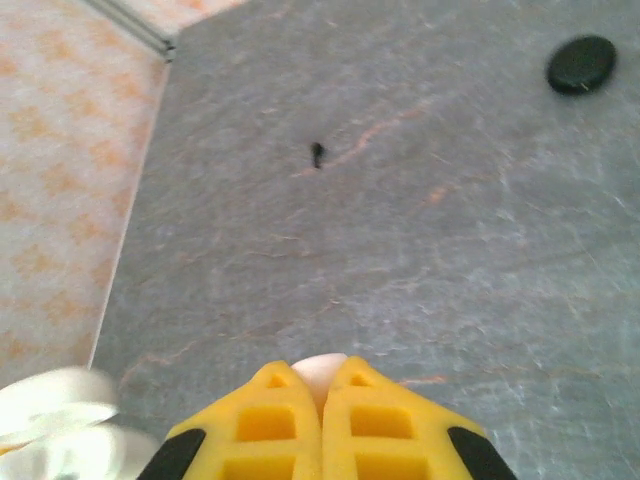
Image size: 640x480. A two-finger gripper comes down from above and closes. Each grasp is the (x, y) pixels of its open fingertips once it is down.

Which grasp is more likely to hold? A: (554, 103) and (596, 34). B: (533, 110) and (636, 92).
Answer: A

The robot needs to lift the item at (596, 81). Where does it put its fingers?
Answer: [[532, 80], [634, 58]]

